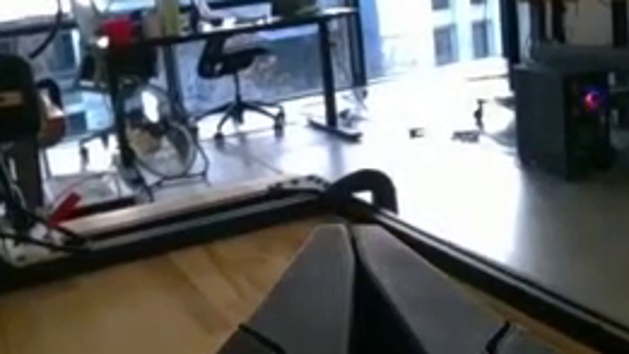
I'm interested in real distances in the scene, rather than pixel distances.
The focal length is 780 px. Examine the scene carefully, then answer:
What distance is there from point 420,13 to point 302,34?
0.842 metres

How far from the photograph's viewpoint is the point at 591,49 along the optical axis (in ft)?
12.017

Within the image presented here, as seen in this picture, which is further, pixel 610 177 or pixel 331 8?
pixel 331 8

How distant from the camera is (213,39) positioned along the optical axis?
4518 mm

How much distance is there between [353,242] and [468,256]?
0.573 meters

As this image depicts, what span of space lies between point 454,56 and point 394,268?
17.349 ft

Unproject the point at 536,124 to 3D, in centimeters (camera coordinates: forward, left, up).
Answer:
(371.2, -103.8, 25.3)

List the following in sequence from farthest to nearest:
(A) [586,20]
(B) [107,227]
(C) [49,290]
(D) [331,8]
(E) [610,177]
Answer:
1. (D) [331,8]
2. (A) [586,20]
3. (E) [610,177]
4. (B) [107,227]
5. (C) [49,290]

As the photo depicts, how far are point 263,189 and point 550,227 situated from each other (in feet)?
7.634

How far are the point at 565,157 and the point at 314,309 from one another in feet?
12.010

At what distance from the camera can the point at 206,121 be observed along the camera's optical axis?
15.525 ft

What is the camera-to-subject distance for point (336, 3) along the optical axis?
497.2 cm

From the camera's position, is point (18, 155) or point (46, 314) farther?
point (18, 155)

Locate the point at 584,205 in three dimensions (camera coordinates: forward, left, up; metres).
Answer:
(3.207, -1.085, -0.112)

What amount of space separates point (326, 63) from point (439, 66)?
88.3cm

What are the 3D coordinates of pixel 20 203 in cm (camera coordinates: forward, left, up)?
(74.0, 28.0, -2.5)

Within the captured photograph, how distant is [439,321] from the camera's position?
0.078m

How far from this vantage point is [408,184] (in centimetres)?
371.9

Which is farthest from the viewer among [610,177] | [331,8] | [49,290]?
[331,8]

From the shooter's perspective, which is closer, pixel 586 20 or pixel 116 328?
pixel 116 328

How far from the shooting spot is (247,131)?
487.8 centimetres

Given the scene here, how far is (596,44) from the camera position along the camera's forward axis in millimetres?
3818

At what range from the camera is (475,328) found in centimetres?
7.6
